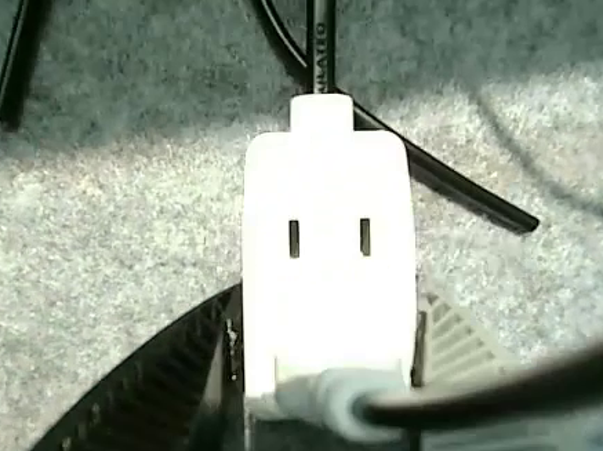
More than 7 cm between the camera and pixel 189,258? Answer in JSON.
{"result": true}
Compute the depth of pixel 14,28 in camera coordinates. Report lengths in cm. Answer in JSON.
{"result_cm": 11.0}
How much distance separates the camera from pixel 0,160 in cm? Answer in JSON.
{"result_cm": 11.1}
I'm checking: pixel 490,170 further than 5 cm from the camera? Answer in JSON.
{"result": true}
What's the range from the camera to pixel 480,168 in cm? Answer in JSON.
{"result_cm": 11.7}
